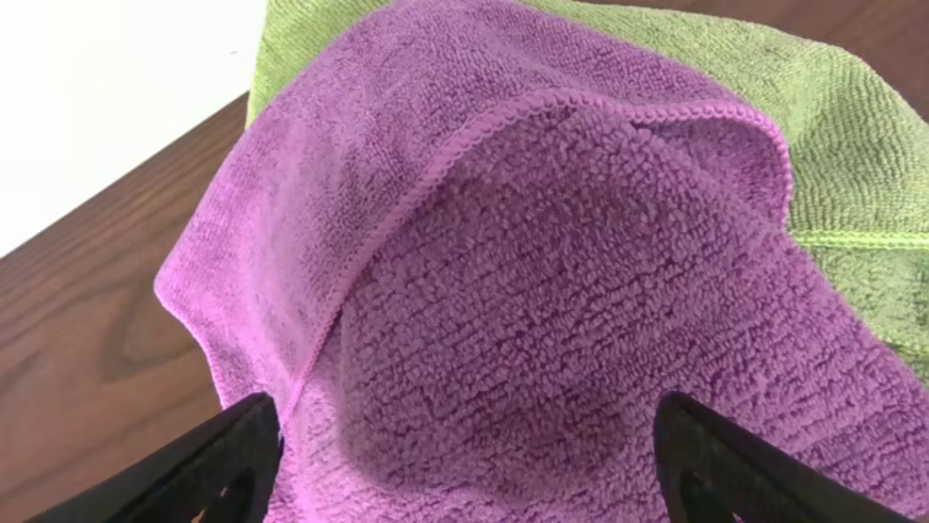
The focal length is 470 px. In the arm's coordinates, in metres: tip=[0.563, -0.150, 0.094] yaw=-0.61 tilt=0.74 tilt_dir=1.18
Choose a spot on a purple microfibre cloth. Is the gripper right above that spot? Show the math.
Purple microfibre cloth: at (485, 256)
Going straight down, the gripper lands at: (509, 417)
Error right in the image ≈ 0.004 m
Error up in the image ≈ 0.037 m
Image right, in the arm's axes = (cos(yaw), sin(yaw)) = (cos(-0.61), sin(-0.61)) = (0.820, -0.573)
Image up, in the arm's axes = (-sin(yaw), cos(yaw)) = (0.573, 0.820)
Move = error right × image right + error up × image up = 0.004 × (0.820, -0.573) + 0.037 × (0.573, 0.820) = (0.024, 0.028) m
Target = tip + move = (0.563, -0.150) + (0.024, 0.028) = (0.587, -0.122) m
Distance to move = √(0.024² + 0.028²) = 0.037 m
Lined up (within 0.02 m)? 0.037 ≥ 0.02, so no
